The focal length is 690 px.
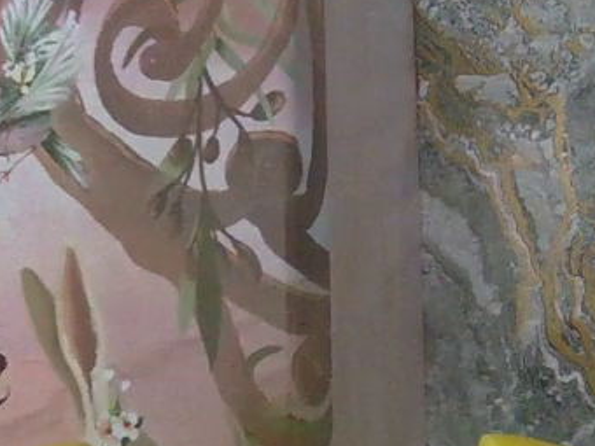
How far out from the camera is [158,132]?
118 millimetres

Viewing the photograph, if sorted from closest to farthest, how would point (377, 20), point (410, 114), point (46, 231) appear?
point (46, 231), point (377, 20), point (410, 114)

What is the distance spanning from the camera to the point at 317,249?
11.3cm

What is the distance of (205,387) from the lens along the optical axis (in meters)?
0.11

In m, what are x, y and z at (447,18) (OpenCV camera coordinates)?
(0.040, -0.055, 0.184)

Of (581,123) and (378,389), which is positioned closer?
(378,389)

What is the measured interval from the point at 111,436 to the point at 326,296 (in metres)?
0.05

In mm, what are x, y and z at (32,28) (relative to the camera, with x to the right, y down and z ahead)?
(-52, -38, 133)

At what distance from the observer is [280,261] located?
0.352 ft

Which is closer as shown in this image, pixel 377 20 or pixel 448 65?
pixel 377 20

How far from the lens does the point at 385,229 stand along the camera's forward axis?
0.15 metres

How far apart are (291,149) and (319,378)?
0.04m

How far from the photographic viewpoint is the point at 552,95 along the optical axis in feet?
0.56

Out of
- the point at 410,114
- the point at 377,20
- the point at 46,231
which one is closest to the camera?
the point at 46,231

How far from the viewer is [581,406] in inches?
6.54

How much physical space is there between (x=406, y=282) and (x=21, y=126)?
0.10 m

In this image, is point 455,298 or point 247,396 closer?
point 247,396

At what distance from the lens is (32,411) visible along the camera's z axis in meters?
0.13

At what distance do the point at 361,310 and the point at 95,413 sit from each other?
0.05m

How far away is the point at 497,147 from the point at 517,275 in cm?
3.3

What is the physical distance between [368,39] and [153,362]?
0.08 metres

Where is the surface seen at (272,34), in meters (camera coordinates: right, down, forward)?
(-0.004, -0.031, 0.110)

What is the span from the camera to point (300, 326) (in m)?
0.11
